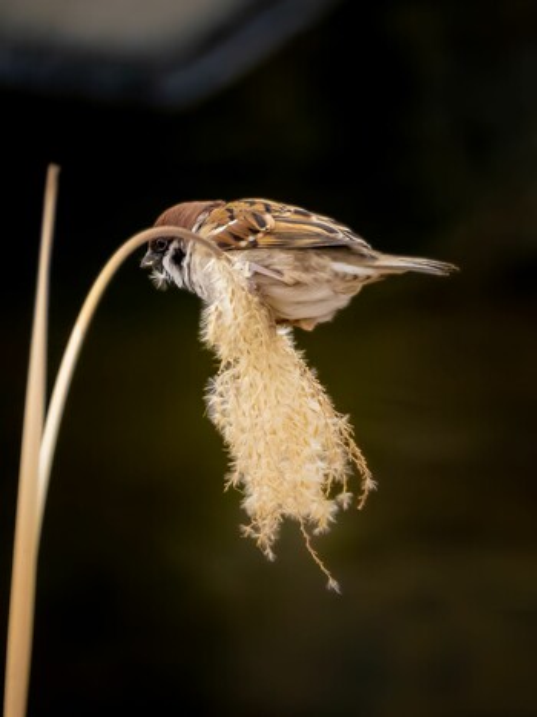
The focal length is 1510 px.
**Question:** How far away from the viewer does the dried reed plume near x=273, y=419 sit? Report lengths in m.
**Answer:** about 0.595 m

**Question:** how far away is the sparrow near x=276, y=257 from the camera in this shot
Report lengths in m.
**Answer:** about 0.629 m

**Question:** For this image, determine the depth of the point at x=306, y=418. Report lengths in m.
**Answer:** about 0.608 m

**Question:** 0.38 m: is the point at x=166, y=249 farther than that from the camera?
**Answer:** yes

